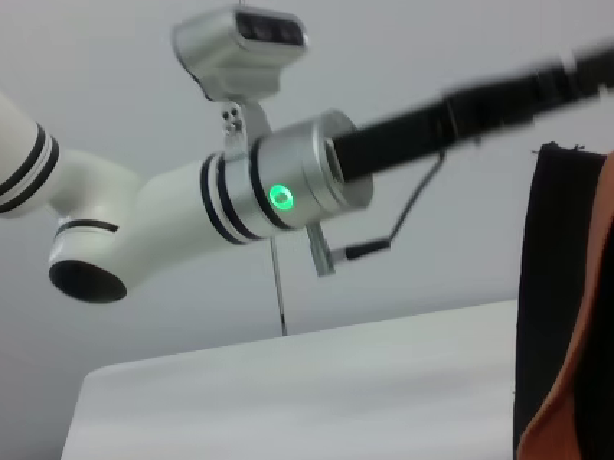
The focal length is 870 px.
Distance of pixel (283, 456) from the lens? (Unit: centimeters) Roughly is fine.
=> 65 centimetres
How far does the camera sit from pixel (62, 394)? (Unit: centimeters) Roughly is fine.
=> 88 centimetres
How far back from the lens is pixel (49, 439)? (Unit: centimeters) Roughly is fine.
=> 89 centimetres
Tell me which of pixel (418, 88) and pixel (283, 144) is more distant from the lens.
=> Pixel (418, 88)
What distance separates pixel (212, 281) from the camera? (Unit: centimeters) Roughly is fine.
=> 88 centimetres
